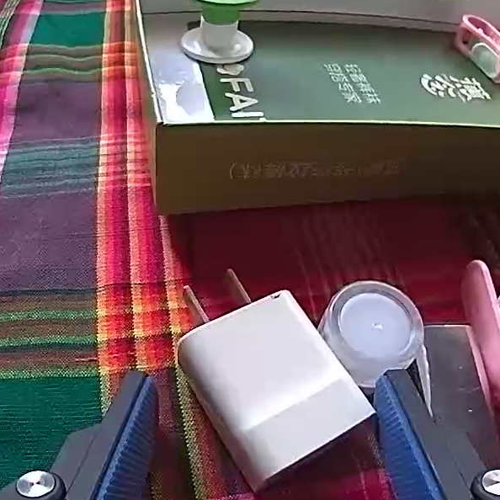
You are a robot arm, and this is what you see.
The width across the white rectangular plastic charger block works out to 0.034 meters.
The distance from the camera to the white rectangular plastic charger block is 0.116 meters.
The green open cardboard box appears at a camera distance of 0.166 meters.
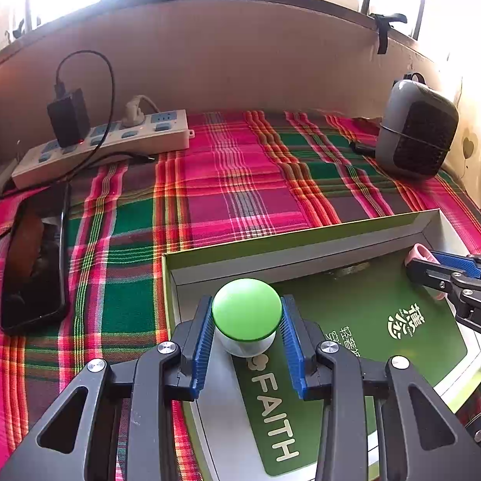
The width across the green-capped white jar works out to 0.033 meters.
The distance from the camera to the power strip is 0.224 meters.
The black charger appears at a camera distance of 0.192 meters.
